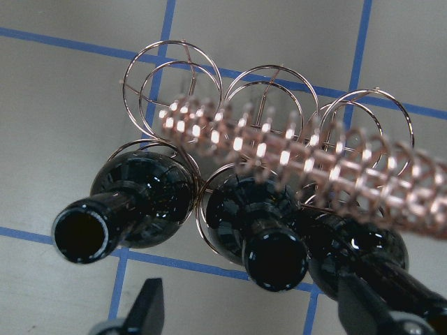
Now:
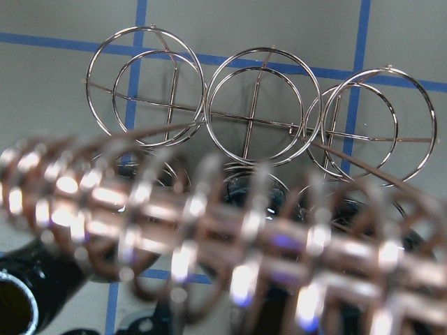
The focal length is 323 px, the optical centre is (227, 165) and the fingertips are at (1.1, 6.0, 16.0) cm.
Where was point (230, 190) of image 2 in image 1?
[239, 179]
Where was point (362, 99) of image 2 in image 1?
[354, 116]
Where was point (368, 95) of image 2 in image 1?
[359, 113]
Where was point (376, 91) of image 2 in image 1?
[366, 110]
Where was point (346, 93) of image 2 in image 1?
[341, 110]
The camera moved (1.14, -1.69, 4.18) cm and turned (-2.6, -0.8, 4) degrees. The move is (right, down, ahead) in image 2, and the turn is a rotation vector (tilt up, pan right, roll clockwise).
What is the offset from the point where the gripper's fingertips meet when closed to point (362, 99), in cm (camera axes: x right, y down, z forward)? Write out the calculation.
Match in image 1: (354, 116)
Lens distortion: small
With the camera's turn undone = (354, 116) rotated by (2.6, 0.8, -4) degrees = (356, 92)
Shift in y = 92 - 99 = -7 px, too small to triangulate
Depth ≈ 34.4 cm
Right of the camera = (x - centre x) * depth / focal length = (362 - 227) * 34.4 / 323 = 14.4 cm
Down from the camera = (y - centre y) * depth / focal length = (99 - 165) * 34.4 / 323 = -7.0 cm
Offset = (right, down, depth) - fingertips = (14.4, -7.0, 34.4) - (1.1, 6.0, 16.0) = (13.3, -13.0, 18.4) cm
Would the fingertips close on that exact spot? no
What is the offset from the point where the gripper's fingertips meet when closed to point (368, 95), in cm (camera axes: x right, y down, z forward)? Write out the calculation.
Match in image 1: (359, 113)
Lens distortion: small
With the camera's turn undone = (359, 113) rotated by (2.6, 0.8, -4) degrees = (361, 88)
Shift in x = 361 - 368 = -7 px, too small to triangulate
Depth ≈ 34.4 cm
Right of the camera = (x - centre x) * depth / focal length = (368 - 227) * 34.4 / 323 = 15.0 cm
Down from the camera = (y - centre y) * depth / focal length = (95 - 165) * 34.4 / 323 = -7.5 cm
Offset = (right, down, depth) - fingertips = (15.0, -7.5, 34.4) - (1.1, 6.0, 16.0) = (13.9, -13.5, 18.4) cm
Would the fingertips close on that exact spot? no
